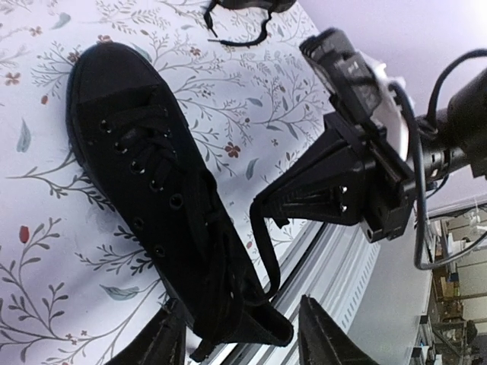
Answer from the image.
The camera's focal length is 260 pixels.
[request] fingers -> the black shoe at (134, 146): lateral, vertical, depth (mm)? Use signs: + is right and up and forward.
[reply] [-66, 41, 80]
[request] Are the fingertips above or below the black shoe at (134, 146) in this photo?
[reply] below
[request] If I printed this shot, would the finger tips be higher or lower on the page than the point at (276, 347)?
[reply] higher
